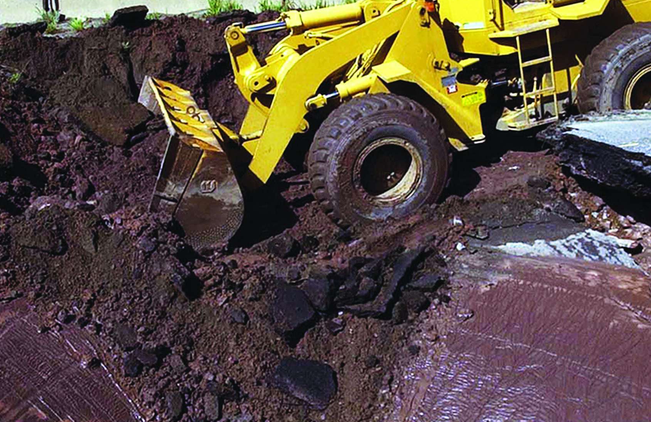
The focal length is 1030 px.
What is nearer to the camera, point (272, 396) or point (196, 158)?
point (272, 396)

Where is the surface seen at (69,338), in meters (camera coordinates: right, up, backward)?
(-1.62, -0.81, -6.55)

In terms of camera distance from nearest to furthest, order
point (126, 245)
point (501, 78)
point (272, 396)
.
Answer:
point (272, 396) < point (126, 245) < point (501, 78)

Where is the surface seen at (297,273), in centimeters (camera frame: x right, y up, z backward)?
(-20, -45, -734)

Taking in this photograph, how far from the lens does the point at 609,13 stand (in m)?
9.27

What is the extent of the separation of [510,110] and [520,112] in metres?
0.19

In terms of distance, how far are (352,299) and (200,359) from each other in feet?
3.63

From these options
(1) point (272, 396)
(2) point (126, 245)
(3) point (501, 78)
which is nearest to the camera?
(1) point (272, 396)

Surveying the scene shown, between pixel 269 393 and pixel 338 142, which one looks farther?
pixel 338 142

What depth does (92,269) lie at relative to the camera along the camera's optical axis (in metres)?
7.30

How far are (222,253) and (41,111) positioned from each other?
347cm

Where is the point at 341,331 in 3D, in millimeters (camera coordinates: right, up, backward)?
(104, -792, -6720)

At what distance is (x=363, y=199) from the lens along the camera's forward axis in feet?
26.5

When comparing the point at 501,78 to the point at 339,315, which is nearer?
the point at 339,315

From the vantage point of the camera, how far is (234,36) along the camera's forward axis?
29.1ft

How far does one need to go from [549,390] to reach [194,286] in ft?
8.40

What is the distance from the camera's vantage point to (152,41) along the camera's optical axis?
36.7ft

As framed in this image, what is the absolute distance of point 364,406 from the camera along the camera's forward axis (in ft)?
19.9

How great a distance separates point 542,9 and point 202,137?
319 centimetres

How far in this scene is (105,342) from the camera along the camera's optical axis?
652 cm

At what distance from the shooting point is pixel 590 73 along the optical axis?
8.97m

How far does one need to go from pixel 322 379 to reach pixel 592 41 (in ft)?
15.5

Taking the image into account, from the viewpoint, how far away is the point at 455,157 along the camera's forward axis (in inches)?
370
